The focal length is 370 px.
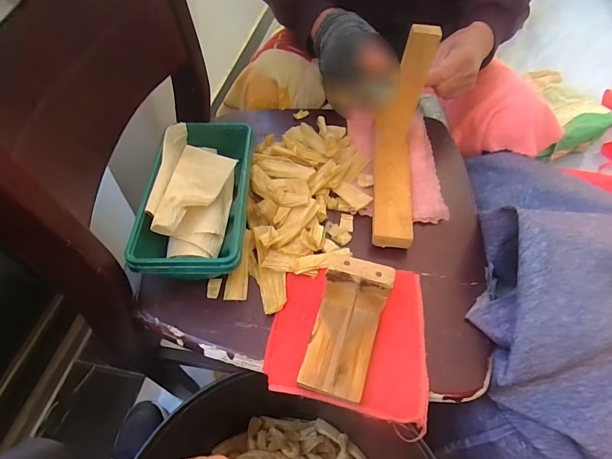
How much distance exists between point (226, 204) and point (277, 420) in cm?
34.1

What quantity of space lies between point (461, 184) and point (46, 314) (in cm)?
78.9

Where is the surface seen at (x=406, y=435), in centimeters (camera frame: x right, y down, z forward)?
(9.0, 18.5, 33.1)

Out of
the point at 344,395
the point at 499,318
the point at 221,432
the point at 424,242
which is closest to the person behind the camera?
the point at 344,395

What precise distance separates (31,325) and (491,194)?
35.00 inches

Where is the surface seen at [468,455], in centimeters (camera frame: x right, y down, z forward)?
(18.5, 25.7, 42.0)

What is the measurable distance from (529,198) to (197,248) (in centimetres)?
48.6

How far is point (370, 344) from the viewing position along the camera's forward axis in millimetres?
357

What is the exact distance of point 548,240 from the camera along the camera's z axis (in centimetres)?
35.0

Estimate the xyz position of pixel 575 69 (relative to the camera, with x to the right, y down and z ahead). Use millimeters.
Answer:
(1106, -657, 1514)

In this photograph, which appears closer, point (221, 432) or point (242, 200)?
point (242, 200)

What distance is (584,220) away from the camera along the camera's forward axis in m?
0.458

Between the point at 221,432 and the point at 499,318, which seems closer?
the point at 499,318

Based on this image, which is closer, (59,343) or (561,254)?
(561,254)

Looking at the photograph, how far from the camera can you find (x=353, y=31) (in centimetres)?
47.9

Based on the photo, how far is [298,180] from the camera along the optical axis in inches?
18.50

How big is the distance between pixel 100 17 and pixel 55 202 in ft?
0.666

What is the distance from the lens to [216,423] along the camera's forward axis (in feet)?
1.764

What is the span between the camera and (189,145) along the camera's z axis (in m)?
0.478

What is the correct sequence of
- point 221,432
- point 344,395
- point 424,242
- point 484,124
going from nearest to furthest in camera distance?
point 344,395, point 424,242, point 221,432, point 484,124

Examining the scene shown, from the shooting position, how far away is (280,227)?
1.449 ft

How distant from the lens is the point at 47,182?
0.936ft

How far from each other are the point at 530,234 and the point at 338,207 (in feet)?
0.699
